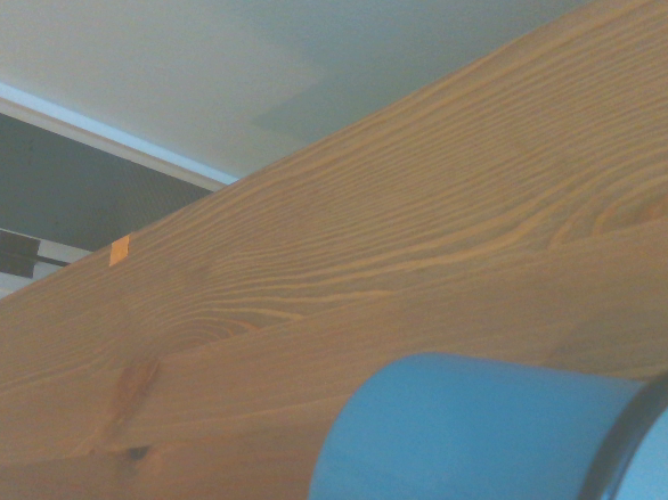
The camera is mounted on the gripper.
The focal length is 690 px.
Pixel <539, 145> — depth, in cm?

Pixel <539, 145> sits about 24.7 centimeters away.

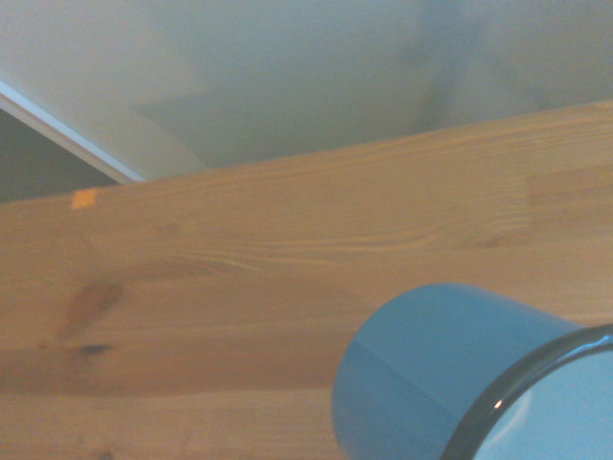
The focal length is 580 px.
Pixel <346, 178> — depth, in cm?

Pixel <346, 178> sits about 39.4 centimeters away.

